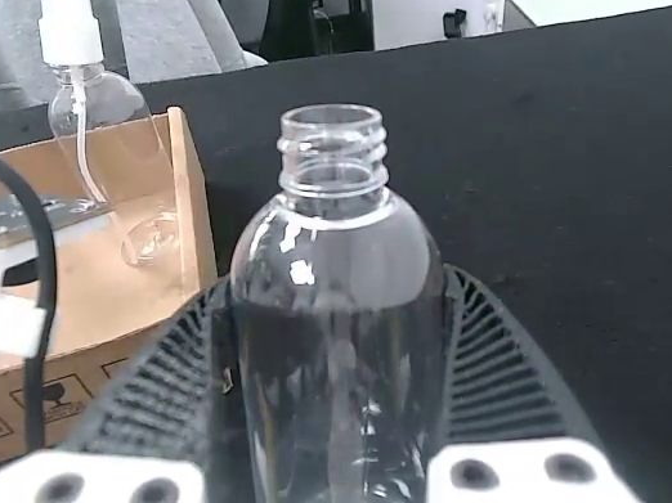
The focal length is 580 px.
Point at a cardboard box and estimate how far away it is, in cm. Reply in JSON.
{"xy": [115, 302], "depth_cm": 27.5}
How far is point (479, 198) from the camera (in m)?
0.29
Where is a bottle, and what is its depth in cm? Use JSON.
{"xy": [337, 277], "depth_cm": 10.4}
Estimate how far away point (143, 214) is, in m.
0.29
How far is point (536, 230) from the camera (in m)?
0.27
